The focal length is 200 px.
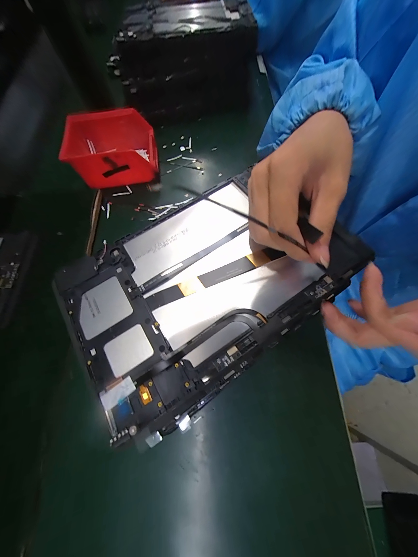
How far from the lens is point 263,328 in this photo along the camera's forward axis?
0.15 m

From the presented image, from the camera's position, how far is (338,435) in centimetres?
23.9

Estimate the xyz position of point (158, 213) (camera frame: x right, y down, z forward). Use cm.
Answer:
(-9.1, -11.6, 35.4)

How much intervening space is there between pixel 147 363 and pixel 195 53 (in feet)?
1.67

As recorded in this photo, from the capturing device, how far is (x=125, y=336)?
156mm

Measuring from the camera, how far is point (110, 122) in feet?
1.18

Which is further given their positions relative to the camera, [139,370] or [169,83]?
[169,83]

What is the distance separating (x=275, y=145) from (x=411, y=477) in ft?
3.32

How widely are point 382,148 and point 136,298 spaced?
0.27 metres

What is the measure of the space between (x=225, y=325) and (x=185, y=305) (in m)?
0.04

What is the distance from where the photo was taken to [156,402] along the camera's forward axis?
0.13 meters

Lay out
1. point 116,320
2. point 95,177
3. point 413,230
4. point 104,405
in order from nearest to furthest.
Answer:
point 104,405 → point 116,320 → point 413,230 → point 95,177

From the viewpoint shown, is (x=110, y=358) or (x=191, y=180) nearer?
(x=110, y=358)

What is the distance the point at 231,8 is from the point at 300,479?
758 mm

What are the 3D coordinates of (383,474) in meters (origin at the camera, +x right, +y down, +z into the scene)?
(0.559, 0.628, 0.634)

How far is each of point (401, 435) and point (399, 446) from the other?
0.05 meters

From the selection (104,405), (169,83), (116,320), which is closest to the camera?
(104,405)

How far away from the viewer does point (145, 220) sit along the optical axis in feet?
1.15

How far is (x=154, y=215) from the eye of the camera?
1.157 ft

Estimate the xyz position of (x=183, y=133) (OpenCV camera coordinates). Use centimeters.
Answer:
(-5.4, -31.0, 42.4)

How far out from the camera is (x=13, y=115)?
0.72m

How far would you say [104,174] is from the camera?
0.35 meters
